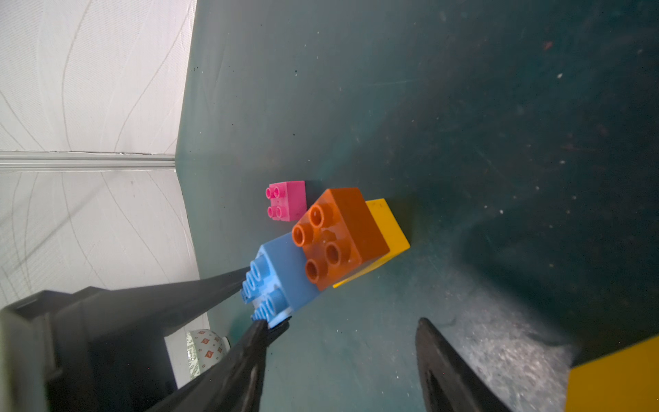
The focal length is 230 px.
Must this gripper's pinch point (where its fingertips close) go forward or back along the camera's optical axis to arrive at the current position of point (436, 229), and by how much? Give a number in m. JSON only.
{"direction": "forward", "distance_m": 0.028}

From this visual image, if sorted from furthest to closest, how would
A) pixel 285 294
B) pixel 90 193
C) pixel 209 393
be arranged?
pixel 90 193
pixel 285 294
pixel 209 393

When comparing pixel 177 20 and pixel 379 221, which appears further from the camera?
pixel 177 20

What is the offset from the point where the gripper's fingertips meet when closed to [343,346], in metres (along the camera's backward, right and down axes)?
(-0.091, 0.007, 0.057)

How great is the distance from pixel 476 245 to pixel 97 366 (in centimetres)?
17.8

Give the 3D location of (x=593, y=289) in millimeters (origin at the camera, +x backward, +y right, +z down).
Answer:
(-82, 93, 29)

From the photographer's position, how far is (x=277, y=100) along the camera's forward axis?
235mm

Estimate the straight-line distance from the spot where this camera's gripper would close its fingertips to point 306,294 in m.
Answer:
0.020

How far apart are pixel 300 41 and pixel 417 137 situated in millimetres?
143

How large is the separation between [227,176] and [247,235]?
109mm

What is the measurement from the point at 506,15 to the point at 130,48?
0.651 metres

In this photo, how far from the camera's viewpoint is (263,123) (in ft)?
0.862

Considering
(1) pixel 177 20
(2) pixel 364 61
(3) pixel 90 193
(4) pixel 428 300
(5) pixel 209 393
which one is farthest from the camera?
(3) pixel 90 193

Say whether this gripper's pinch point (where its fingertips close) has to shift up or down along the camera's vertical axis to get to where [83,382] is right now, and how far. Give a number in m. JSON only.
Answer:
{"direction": "down", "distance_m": 0.020}

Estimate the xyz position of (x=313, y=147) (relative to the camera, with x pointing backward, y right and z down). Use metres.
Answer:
(-0.197, -0.018, -0.044)

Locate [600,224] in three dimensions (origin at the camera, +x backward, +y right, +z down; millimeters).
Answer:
(-80, 93, 7)

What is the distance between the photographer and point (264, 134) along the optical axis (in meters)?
0.263

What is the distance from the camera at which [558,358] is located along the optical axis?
3.58 inches

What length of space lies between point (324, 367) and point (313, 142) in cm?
18.7

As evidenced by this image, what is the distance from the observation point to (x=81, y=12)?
404mm

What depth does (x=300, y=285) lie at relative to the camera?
4.10 inches

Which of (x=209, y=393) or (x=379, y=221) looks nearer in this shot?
(x=209, y=393)

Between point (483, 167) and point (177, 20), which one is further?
point (177, 20)

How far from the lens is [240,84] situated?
304 mm

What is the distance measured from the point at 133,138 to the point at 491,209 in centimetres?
83.3

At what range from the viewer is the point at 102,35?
0.437m

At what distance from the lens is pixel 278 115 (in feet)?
0.772
